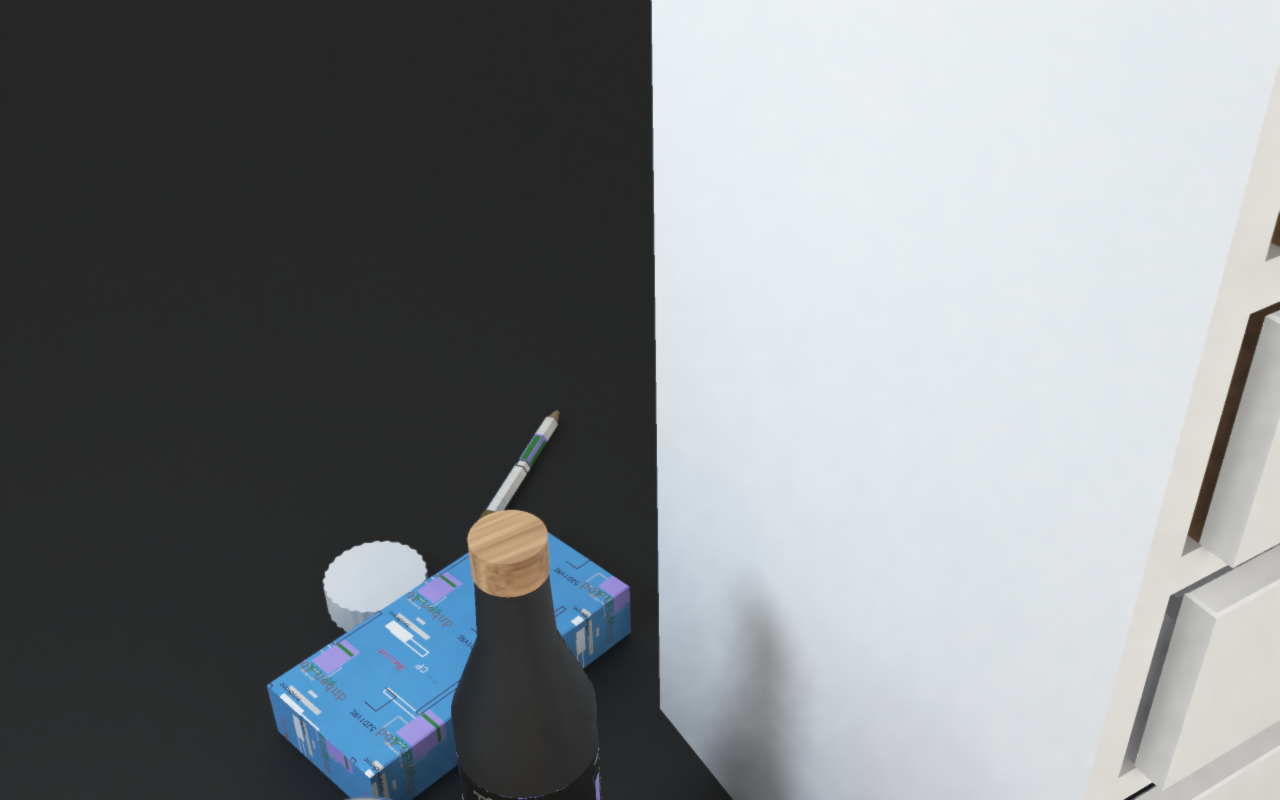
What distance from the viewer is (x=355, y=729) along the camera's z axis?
28.18 inches

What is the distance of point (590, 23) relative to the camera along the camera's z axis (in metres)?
1.528

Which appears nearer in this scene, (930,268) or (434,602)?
(930,268)

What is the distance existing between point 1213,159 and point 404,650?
52.9 centimetres

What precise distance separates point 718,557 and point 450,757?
0.195m

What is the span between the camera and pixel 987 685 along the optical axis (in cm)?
49.0

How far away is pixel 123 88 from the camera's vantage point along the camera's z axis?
1416 mm

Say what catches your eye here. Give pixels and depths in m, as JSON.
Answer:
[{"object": "pencil", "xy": [523, 465], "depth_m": 0.922}, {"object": "bottle", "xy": [521, 677], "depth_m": 0.561}]

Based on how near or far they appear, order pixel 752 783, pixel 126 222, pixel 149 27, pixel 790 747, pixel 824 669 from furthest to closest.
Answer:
1. pixel 149 27
2. pixel 126 222
3. pixel 752 783
4. pixel 790 747
5. pixel 824 669

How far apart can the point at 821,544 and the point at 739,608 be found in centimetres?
9.6

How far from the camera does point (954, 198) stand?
422mm

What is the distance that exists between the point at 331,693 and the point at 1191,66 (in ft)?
1.780

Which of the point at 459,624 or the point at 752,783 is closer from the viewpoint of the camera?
the point at 752,783

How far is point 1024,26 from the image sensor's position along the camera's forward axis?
14.75 inches

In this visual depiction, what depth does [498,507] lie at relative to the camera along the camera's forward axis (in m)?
0.891

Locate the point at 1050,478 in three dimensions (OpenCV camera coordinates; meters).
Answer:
(0.121, 0.023, 0.425)

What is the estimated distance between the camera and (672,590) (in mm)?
704

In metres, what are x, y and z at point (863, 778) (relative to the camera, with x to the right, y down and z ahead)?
(0.092, 0.156, 0.592)
